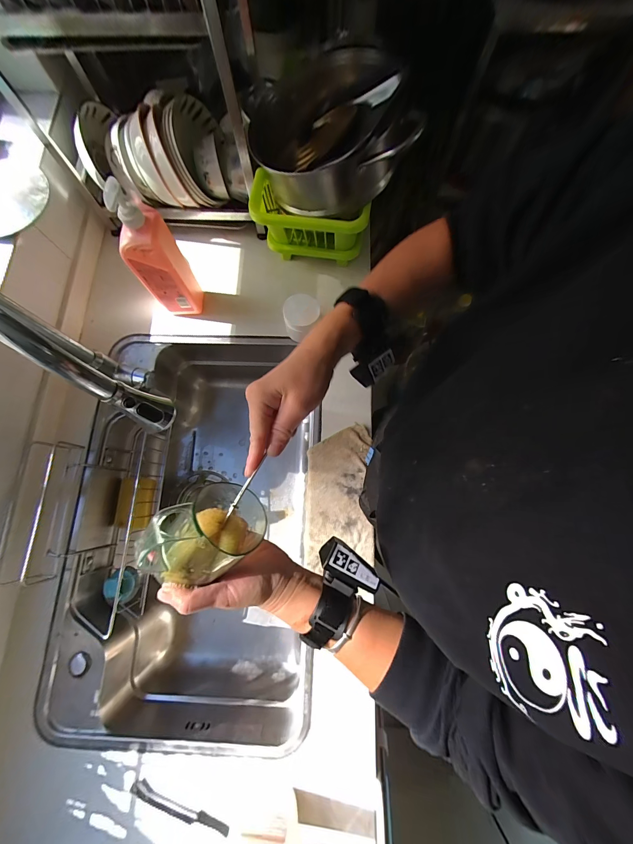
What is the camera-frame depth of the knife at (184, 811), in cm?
51.9
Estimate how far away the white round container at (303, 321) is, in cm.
69.8
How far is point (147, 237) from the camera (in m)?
0.57
